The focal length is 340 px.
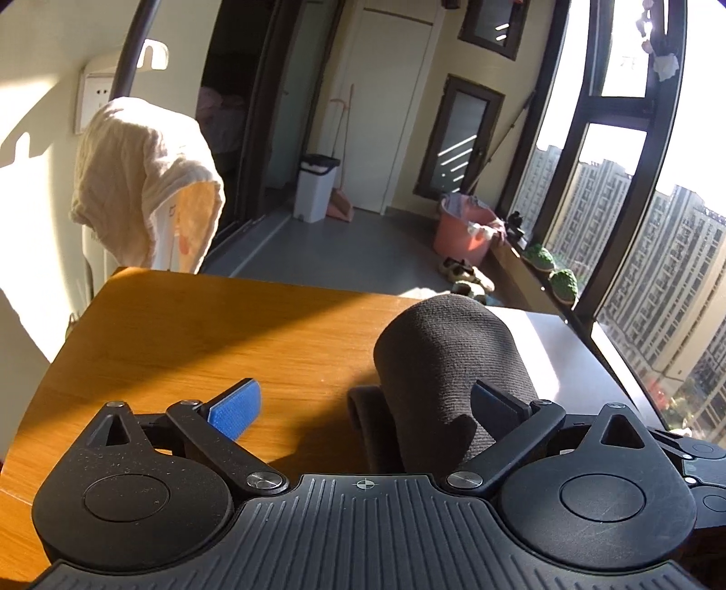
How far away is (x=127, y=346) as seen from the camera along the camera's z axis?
21.9 cm

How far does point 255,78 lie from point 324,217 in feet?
3.391

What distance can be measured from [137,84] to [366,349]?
0.632 meters

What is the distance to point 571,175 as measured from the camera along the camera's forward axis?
1539 mm

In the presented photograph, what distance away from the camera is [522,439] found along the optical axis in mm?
75

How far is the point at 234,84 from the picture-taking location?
1532 millimetres

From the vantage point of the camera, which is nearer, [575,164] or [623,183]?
[623,183]

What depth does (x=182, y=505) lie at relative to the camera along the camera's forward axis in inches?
1.93

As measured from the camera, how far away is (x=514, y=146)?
7.086 feet

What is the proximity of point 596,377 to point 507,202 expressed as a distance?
2.263 m

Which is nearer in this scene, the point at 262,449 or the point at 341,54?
the point at 262,449

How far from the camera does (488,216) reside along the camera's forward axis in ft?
6.871

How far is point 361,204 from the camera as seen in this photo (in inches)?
95.08

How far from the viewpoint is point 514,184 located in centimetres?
223.5

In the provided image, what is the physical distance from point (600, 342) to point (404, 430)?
1.290 m

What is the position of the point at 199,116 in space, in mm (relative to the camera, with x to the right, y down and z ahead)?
(-929, -1034, 1556)

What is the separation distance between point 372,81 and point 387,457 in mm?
2401

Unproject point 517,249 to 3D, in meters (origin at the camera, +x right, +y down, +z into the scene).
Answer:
(0.925, -0.302, 1.892)

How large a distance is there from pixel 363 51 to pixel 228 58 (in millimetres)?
1014

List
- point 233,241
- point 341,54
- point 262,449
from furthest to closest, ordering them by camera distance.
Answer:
point 341,54
point 233,241
point 262,449

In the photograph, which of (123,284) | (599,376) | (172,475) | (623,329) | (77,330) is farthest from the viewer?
(623,329)

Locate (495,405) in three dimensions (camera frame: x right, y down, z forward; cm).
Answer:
(4.9, 3.9, 11.6)
